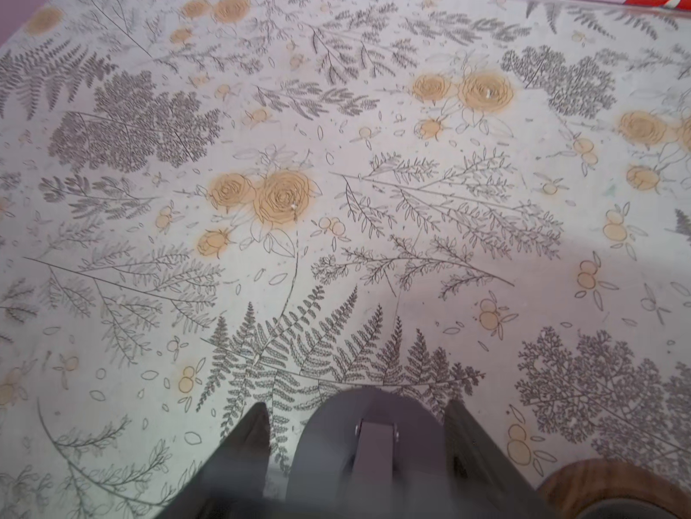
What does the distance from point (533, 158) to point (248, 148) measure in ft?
0.683

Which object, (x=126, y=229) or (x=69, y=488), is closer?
(x=69, y=488)

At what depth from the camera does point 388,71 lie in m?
0.237

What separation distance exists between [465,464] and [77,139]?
1.145 feet

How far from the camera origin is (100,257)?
21.3cm

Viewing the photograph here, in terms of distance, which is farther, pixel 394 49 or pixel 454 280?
pixel 394 49

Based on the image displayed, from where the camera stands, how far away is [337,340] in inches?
6.74

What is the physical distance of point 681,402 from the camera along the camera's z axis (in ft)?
0.454

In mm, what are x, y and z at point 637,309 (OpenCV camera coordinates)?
(161, 25, 154)

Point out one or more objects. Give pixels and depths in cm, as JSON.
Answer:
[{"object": "grey phone stand", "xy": [364, 430], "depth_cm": 14.7}]

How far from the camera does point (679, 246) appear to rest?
0.162 m

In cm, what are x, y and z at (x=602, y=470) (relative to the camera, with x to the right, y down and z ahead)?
(11.9, 9.1, 13.1)

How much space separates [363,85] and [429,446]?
0.239 m

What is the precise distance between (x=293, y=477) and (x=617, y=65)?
0.340m

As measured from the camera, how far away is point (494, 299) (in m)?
0.167

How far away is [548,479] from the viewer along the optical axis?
0.445 ft

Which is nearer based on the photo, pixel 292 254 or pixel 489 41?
pixel 292 254

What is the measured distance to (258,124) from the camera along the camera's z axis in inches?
9.27
